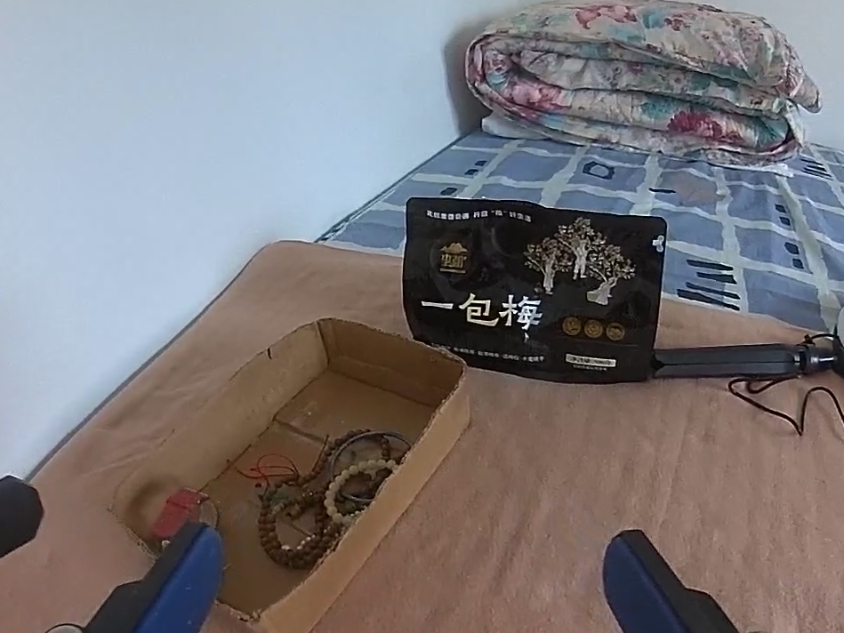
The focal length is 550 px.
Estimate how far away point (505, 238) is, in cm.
46.6
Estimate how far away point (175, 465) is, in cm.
40.3
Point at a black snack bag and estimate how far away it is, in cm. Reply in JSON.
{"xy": [518, 287], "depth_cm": 47.8}
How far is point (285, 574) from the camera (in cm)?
36.0
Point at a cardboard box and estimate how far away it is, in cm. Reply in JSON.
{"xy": [331, 380], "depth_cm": 51.6}
